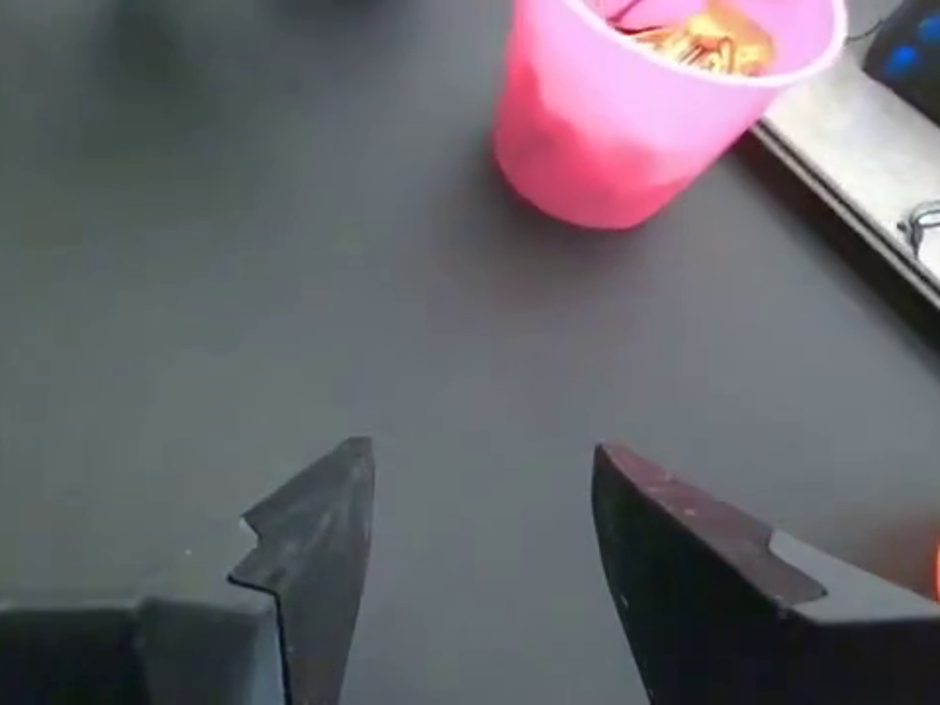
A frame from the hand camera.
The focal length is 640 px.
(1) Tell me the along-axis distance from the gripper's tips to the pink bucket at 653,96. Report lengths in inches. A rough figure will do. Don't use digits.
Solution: seven inches
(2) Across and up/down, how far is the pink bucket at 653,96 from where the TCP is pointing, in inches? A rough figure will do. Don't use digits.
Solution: right by three inches, up by three inches
